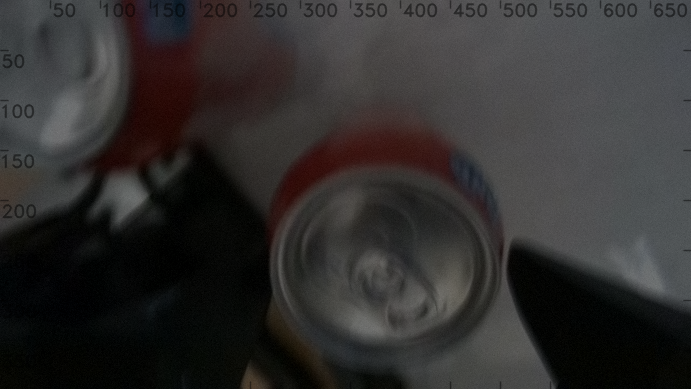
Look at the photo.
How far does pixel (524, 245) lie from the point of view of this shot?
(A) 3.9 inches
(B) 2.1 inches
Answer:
A
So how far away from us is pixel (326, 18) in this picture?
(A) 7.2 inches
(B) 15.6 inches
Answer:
A
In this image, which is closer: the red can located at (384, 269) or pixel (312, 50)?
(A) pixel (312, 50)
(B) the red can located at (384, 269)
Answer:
B
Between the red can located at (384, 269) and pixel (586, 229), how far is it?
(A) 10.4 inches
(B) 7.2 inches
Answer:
B
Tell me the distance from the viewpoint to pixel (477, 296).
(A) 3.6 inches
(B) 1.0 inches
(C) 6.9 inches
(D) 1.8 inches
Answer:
A
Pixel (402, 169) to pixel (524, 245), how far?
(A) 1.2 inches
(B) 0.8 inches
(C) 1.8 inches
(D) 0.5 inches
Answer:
C
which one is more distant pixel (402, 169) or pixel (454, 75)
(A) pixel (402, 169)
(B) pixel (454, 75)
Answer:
B
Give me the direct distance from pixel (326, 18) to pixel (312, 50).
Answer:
0.7 inches
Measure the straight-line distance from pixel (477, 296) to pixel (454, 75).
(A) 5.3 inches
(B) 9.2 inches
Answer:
A
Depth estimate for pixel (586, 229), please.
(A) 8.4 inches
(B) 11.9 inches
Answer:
A
